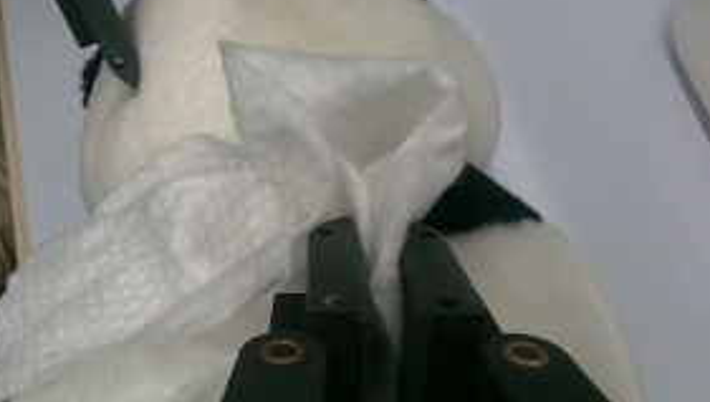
The wipe near [198, 233] appears at a camera distance of 121 mm.
The distance between the lens and the point at [582, 1] is 305 mm.
In this photo, of the point at [203, 375] and the plush near [286, 6], the more distant one is the plush near [286, 6].
Ranking the point at [451, 324] and the point at [698, 360] by depth, the farther comes out as the point at [698, 360].
distance from the wipe near [198, 233] to the point at [397, 89] is roughly 55 mm
The camera is separated from the point at [367, 104] by 123 mm.
The estimated depth of the point at [390, 97] from the camera is 122 mm.
